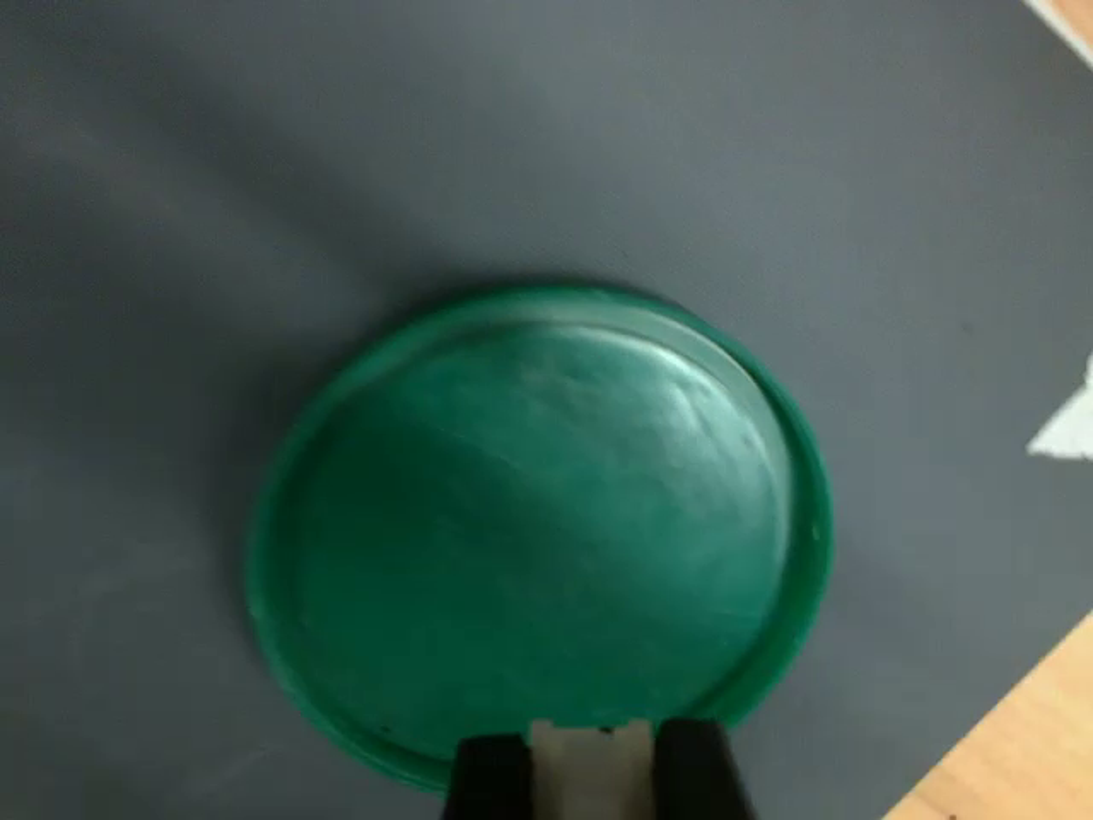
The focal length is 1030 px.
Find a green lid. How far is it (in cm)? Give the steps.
Position in the image: (537, 530)
Edges: (248, 591), (819, 460)
Size in pixels = √((819 − 248)² + (591 − 460)²) = 586 px
Real size ≈ 8.9 cm
Depth = focal length × real size / size in pixels = 1030 × 8.9 / 586 = 15.6 cm
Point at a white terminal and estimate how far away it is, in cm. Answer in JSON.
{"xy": [590, 764], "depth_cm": 10.3}
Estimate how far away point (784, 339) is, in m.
0.156
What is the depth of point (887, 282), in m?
0.155
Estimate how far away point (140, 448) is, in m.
0.150
